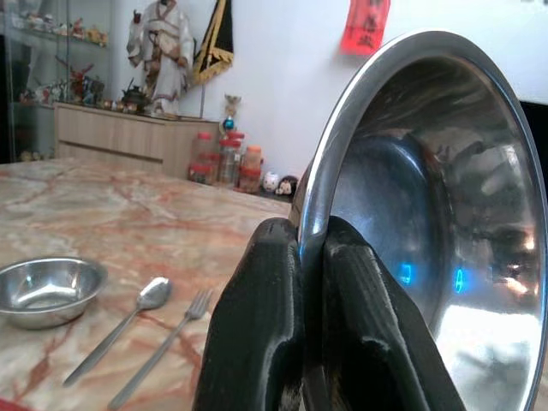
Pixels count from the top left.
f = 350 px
Depth-wise, the spot at pixel (459, 192) or the spot at pixel (199, 249): which comes first?
The spot at pixel (459, 192).
How far away does the spot at pixel (191, 374) sit from the point where this was shot?
13.3 inches.
How far does the spot at pixel (366, 166) lie from the point of view of this shot?
5.9 inches.
Could you tell me how far apart the spot at pixel (366, 166) and the spot at pixel (191, 374) really are?
11.4 inches.
In this picture, how far from the camera is the spot at pixel (110, 224)?
26.5 inches.
How far off is the spot at pixel (202, 213) from whoever took this picture?
33.5 inches.
If you stretched a string from the spot at pixel (459, 192) straight to the spot at pixel (500, 104), how long would it be?
1.9 inches.
